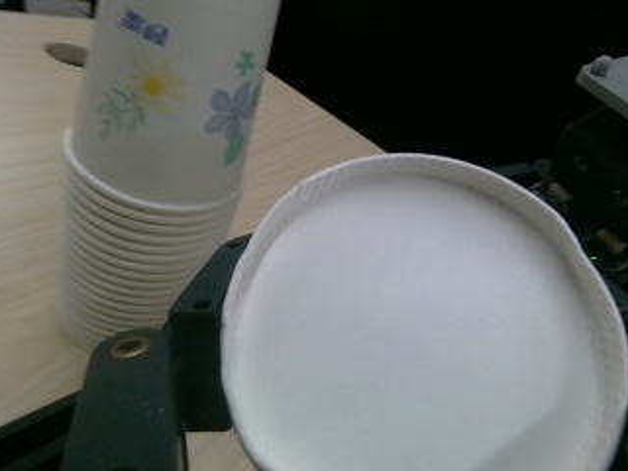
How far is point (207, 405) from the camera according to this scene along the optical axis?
0.076m

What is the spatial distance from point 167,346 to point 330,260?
0.103 feet

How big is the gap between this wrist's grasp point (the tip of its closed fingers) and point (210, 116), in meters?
0.083

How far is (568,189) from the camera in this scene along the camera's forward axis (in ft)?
0.544

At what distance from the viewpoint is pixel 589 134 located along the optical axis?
0.498 feet

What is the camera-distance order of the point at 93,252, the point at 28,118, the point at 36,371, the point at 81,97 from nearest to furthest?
the point at 81,97, the point at 93,252, the point at 36,371, the point at 28,118

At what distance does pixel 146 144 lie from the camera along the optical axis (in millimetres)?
152

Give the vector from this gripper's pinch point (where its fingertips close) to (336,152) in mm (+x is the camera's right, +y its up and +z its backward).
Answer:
(10, 108, -402)

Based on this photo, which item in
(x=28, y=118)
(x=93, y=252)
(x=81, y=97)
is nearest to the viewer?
(x=81, y=97)

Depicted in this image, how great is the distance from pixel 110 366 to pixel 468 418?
57 millimetres

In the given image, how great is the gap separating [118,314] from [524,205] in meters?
0.182

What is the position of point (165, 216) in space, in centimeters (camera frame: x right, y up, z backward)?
(-5.7, 0.7, -16.9)

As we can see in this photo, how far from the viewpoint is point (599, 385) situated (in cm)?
6.4

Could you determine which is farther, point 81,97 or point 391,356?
point 81,97

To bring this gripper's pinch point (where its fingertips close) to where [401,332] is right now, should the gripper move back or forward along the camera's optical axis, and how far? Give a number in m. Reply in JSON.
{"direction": "back", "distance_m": 0.038}

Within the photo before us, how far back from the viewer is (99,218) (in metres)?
0.171

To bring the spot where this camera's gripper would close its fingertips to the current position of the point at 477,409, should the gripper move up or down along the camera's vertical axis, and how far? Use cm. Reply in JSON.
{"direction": "down", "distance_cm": 2.1}

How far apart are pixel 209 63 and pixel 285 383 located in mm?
109

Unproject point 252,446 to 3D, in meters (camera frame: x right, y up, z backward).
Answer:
(-0.010, -0.034, -0.069)

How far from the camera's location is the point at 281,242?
83 mm

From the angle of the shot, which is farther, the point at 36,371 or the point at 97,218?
the point at 36,371

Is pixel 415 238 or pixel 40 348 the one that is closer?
pixel 415 238

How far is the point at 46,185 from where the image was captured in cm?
29.1

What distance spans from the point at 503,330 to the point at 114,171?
14.2 centimetres

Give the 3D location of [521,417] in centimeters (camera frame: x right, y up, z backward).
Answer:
(3.4, -3.0, -6.7)

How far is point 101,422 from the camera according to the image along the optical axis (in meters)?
0.055

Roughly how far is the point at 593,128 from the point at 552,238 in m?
0.106
